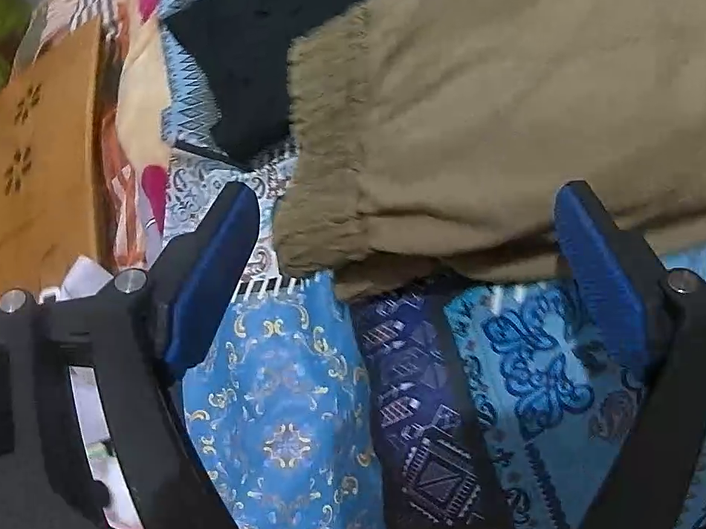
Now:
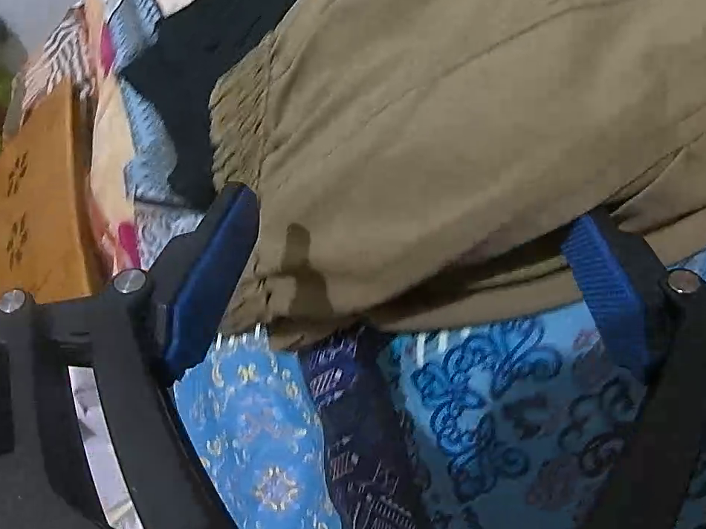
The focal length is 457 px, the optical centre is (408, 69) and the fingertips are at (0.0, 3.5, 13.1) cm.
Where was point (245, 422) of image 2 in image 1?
[264, 375]
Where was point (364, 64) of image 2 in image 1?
[470, 46]
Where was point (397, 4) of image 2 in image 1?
out of view
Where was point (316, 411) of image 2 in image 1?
[362, 363]
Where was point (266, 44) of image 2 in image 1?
[354, 15]
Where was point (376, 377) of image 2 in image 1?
[442, 327]
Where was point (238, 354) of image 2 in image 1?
[266, 308]
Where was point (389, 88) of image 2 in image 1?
[493, 70]
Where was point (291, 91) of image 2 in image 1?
[396, 58]
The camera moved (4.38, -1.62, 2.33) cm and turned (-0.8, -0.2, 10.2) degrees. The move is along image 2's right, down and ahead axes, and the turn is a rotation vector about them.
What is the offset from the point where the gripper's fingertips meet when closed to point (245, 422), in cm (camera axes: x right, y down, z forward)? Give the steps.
In image 1: (264, 375)
Lens distortion: too large to triangulate
Depth ≈ 19.7 cm
Right of the camera ≈ -9.6 cm
Down from the camera ≈ 20.9 cm
Offset = (right, down, depth) - fingertips = (-9.6, 20.9, 19.7) - (0.0, 3.5, 13.1) = (-9.6, 17.4, 6.6) cm
Between the fingers? no
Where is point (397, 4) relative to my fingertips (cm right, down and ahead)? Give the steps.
In image 1: out of view, so can't triangulate
Depth ≈ 18.5 cm
Right of the camera = (x - centre x) · depth / focal length = (397 - 408) · 18.5 / 457 = -0.4 cm
Down from the camera = (y - centre y) · depth / focal length = (4 - 69) · 18.5 / 457 = -2.6 cm
Offset = (right, down, depth) - fingertips = (-0.4, -2.6, 18.5) - (0.0, 3.5, 13.1) = (-0.4, -6.1, 5.4) cm
Between the fingers? no
